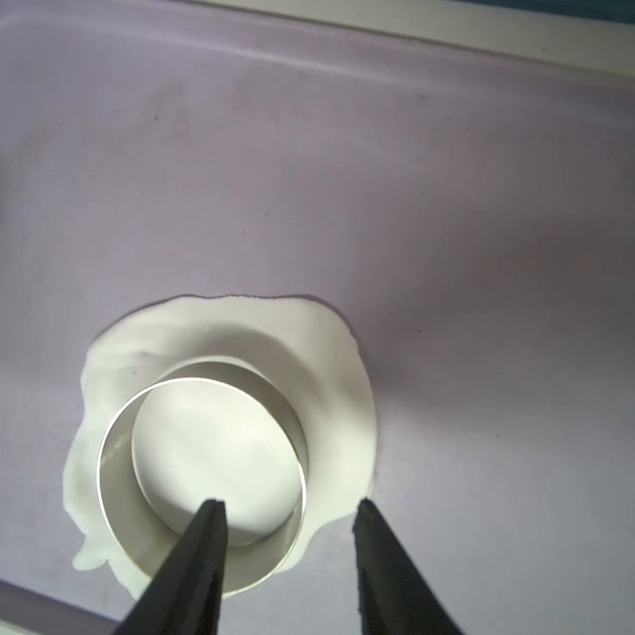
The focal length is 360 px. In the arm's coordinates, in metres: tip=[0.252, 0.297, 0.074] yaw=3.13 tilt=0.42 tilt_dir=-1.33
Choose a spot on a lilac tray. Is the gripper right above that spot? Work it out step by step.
Lilac tray: pixel (536, 223)
Where the gripper would land: (302, 434)
Error right in the image ≈ 0.091 m
Error up in the image ≈ 0.082 m
Image right, in the arm's axes = (cos(yaw), sin(yaw)) = (cos(3.13), sin(3.13)) = (-1.000, 0.012)
Image up, in the arm's axes = (-sin(yaw), cos(yaw)) = (-0.012, -1.000)
Move = error right × image right + error up × image up = 0.091 × (-1.000, 0.012) + 0.082 × (-0.012, -1.000) = (-0.092, -0.081) m
Goal = tip + move = (0.252, 0.297) + (-0.092, -0.081) = (0.160, 0.216) m
Length of the move = √((-0.092)² + (-0.081)²) = 0.123 m
Lined up (within 0.02 m)? 0.123 ≥ 0.02, so no
